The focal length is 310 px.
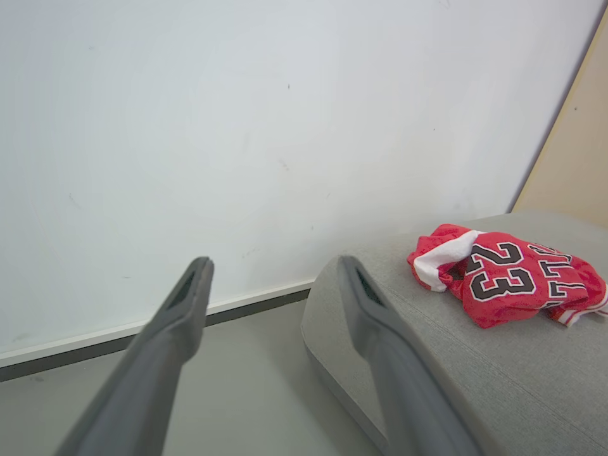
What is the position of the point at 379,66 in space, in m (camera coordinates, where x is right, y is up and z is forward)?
(0.178, 0.385, 0.769)

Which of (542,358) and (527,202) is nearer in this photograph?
(542,358)

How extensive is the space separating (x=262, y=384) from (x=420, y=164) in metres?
0.810

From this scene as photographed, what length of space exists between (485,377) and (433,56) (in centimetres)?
79.6

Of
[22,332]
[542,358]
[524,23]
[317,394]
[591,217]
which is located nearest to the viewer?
[542,358]

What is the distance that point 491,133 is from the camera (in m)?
1.218

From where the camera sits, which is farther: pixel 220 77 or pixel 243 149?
pixel 243 149

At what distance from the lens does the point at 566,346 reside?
0.432 meters

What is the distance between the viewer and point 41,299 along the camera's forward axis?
506 millimetres

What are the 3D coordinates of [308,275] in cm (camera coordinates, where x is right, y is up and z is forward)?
(1.1, -14.5, 94.6)

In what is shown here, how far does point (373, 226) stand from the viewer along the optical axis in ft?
3.405

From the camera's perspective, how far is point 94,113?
45.6 cm

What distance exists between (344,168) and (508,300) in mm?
519

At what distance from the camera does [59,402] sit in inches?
19.95

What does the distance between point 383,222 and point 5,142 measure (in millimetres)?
972

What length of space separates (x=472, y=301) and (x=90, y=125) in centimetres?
63.9

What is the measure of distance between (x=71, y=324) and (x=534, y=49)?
160.8 centimetres

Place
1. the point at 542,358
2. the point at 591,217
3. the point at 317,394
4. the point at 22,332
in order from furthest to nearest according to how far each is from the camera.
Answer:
the point at 591,217 → the point at 317,394 → the point at 22,332 → the point at 542,358

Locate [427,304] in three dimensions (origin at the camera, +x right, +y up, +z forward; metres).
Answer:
(0.192, -0.120, 0.501)

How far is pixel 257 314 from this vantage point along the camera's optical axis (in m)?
0.876

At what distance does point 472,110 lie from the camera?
1.083 metres

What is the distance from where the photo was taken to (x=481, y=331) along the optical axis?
1.487 feet

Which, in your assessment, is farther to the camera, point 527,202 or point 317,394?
point 527,202
